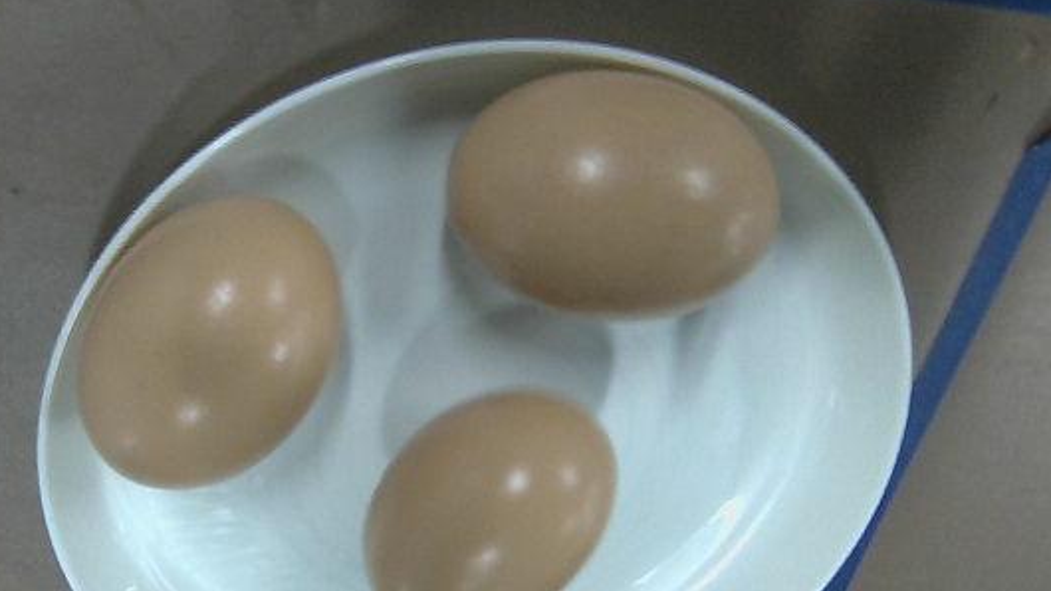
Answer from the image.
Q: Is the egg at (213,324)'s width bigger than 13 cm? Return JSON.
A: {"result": false}
